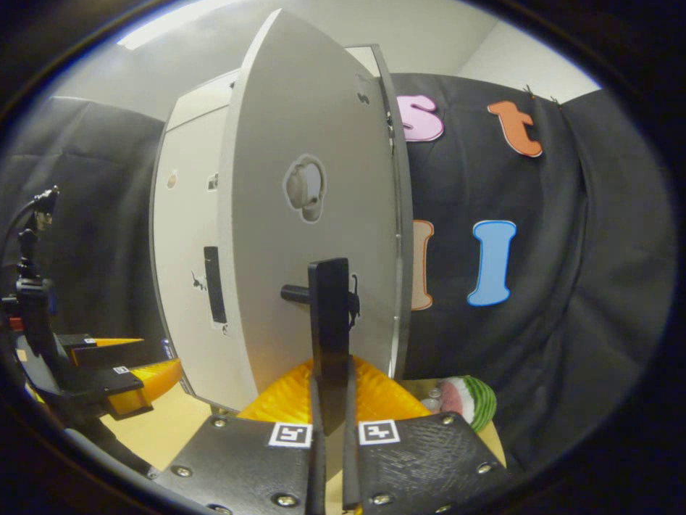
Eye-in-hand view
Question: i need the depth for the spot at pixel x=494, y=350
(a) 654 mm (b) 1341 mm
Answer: (a) 654 mm

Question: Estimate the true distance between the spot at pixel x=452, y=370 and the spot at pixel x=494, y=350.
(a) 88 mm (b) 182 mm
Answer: (b) 182 mm

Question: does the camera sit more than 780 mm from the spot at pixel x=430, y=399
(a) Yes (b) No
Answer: (b) No

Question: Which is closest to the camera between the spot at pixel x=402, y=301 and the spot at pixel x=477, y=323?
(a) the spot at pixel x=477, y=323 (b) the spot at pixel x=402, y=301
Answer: (b) the spot at pixel x=402, y=301

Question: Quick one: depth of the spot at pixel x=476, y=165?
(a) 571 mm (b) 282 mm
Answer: (a) 571 mm

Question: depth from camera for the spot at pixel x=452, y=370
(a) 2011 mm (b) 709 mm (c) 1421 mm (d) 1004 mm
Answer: (b) 709 mm

